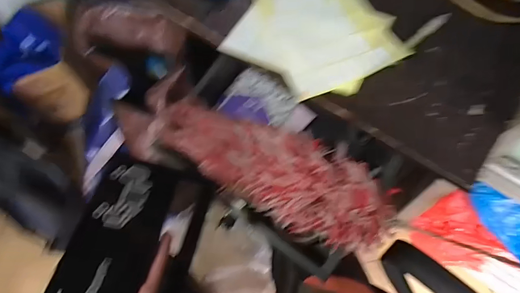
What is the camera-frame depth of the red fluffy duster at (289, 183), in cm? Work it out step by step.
Opposite edges: (163, 129), (390, 219)
Physical size across the line of sight ≈ 34.0 cm
Size in the image = sqrt((390 - 163)^2 + (219 - 129)^2) = 244 px
Focal length ≈ 340 px
Distance = focal length * physical size / size in the image = 340 * 34.0 / 244 = 47.4 cm
